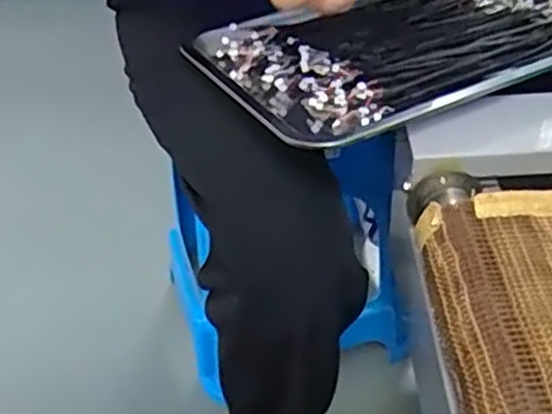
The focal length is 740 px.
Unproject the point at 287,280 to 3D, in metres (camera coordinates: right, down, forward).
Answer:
(0.012, 0.068, 0.678)

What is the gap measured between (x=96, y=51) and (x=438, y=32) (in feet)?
5.306

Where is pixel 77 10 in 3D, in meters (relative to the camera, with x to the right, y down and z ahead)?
(-0.549, -0.547, 2.160)

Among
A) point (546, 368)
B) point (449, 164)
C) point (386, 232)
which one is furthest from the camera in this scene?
point (386, 232)

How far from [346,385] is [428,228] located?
57.8 cm

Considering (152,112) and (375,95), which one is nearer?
(375,95)

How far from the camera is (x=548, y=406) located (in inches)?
16.88

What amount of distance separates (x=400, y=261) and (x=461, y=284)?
527mm

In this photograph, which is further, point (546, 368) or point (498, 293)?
point (498, 293)

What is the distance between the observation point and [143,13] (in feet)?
2.664

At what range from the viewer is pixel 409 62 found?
0.686m

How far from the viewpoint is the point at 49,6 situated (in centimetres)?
217.8

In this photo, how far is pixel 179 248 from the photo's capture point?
46.81 inches

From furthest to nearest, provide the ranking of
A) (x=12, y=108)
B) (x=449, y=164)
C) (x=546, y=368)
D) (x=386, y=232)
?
1. (x=12, y=108)
2. (x=386, y=232)
3. (x=449, y=164)
4. (x=546, y=368)

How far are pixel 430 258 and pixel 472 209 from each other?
53 mm

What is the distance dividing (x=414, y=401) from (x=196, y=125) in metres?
0.568

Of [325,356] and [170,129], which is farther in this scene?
[170,129]

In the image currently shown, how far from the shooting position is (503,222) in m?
0.550

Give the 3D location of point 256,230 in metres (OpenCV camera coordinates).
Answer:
(-0.017, 0.022, 0.681)

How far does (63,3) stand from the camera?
215.9 centimetres

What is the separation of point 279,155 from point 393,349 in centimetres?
57.4

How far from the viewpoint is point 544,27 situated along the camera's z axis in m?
0.705

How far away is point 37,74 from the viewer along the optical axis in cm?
225.7
